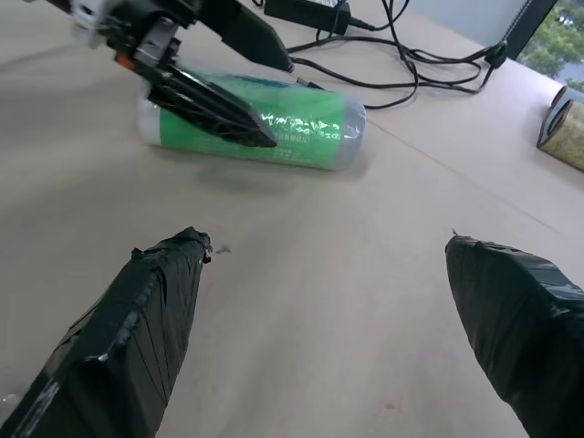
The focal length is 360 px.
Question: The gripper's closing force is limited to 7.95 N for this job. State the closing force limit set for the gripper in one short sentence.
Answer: The closing force limit is 7.95 N.

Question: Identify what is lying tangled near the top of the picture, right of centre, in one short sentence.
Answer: It is a tangle of black cable.

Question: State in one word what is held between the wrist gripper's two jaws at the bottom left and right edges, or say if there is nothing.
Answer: Nothing

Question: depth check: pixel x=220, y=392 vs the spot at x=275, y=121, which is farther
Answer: the spot at x=275, y=121

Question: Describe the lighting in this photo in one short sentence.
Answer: The scene is lit by soft, fairly even light.

